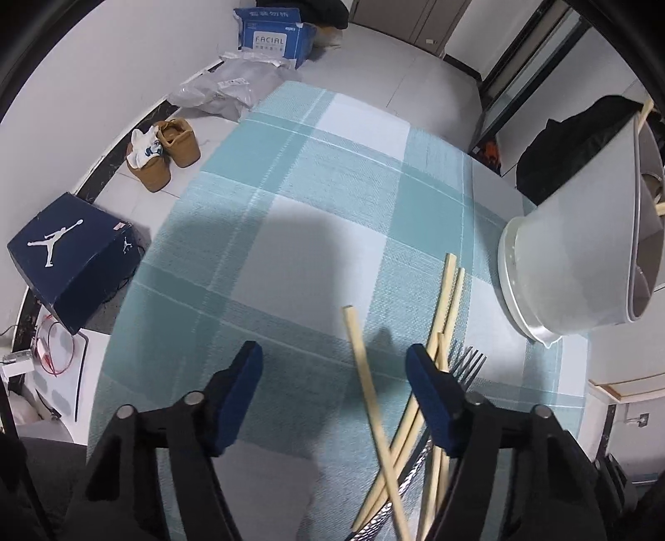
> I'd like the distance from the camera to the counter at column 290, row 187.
Approximately 15.4cm.
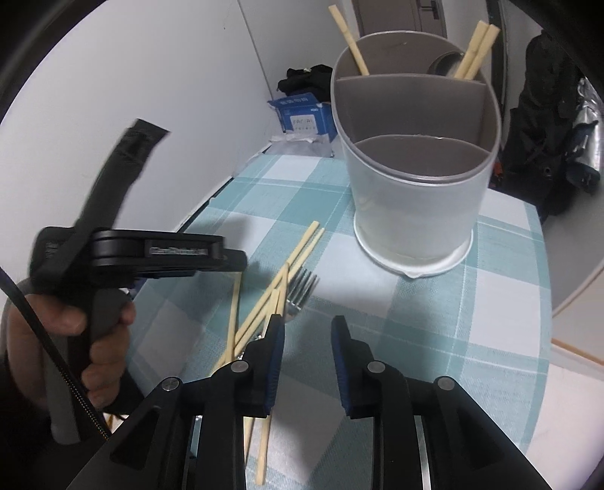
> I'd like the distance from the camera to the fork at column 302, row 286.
Approximately 20.6cm.
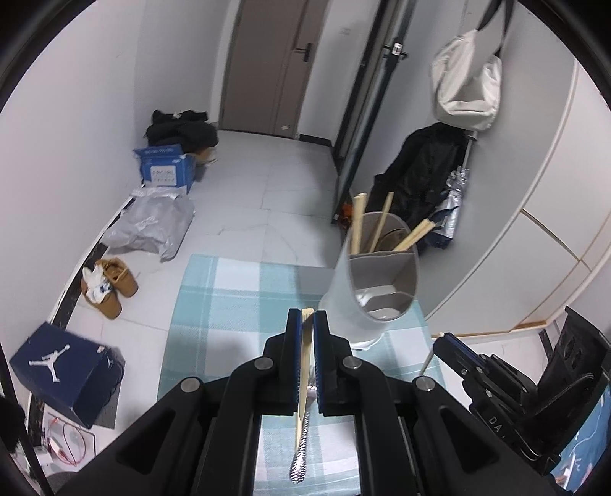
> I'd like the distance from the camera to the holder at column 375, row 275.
Approximately 30.9cm.
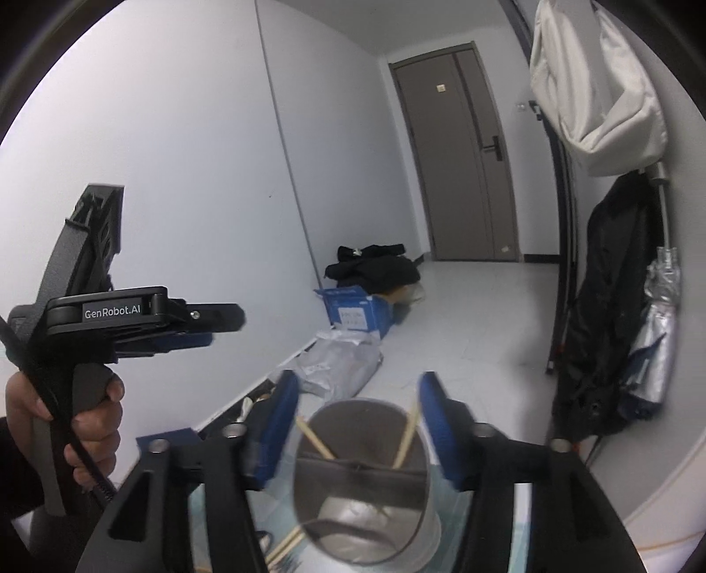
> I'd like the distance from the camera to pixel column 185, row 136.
Approximately 75.4cm.
